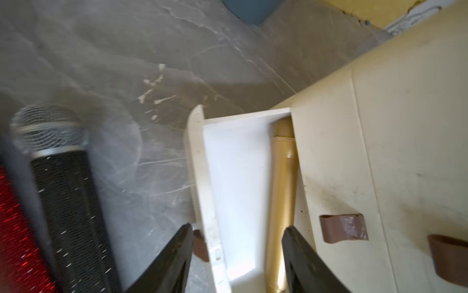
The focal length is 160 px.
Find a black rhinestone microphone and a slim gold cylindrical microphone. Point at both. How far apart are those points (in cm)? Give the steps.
Black rhinestone microphone: at (47, 129), depth ≈ 13.9 cm
Slim gold cylindrical microphone: at (283, 143), depth ≈ 23.1 cm
Offset across the image ≈ 22.9 cm
Depth offset = 23.1 - 13.9 = 9.2 cm
Total distance = √(offset across the image² + depth offset²) = √(22.9² + 9.2²) = 24.7 cm
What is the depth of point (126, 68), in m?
0.21
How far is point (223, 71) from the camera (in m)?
0.26
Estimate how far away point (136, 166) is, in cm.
20.3
